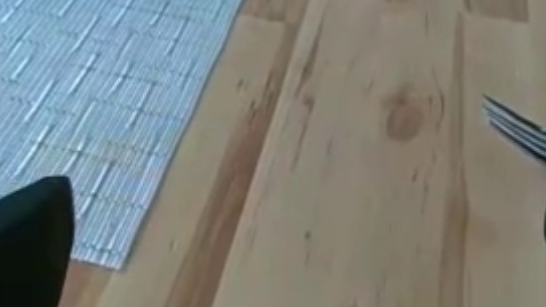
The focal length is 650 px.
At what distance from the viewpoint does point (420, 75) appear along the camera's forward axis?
35.7 cm

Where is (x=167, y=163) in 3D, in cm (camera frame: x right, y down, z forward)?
(-5.0, 0.4, 30.8)

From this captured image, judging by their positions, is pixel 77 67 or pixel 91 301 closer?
pixel 91 301

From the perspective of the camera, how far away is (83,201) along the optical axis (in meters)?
0.292

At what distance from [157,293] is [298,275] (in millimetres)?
58

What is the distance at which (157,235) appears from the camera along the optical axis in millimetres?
283

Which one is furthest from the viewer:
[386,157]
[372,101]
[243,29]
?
[243,29]

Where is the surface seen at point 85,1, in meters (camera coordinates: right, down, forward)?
(-0.112, -0.091, 0.381)

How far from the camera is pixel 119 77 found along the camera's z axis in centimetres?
34.2

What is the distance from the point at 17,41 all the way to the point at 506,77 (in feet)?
0.897

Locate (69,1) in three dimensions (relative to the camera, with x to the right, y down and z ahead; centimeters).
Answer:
(-12.2, -9.1, 38.0)

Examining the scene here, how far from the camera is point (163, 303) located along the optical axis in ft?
0.865

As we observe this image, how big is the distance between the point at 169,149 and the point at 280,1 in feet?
0.435

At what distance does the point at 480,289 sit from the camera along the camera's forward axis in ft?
0.906

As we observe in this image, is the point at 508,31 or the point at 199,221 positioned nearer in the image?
the point at 199,221

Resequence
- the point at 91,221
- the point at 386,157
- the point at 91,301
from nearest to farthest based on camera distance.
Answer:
the point at 91,301
the point at 91,221
the point at 386,157

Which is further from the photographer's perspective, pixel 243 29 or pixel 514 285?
pixel 243 29

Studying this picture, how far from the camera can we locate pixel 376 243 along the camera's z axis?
0.287 meters

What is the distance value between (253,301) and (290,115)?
10.4 cm

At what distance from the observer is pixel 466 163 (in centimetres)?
31.9

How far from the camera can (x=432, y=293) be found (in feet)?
0.897

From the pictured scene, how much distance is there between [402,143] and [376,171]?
0.024 metres

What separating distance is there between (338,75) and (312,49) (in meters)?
0.024
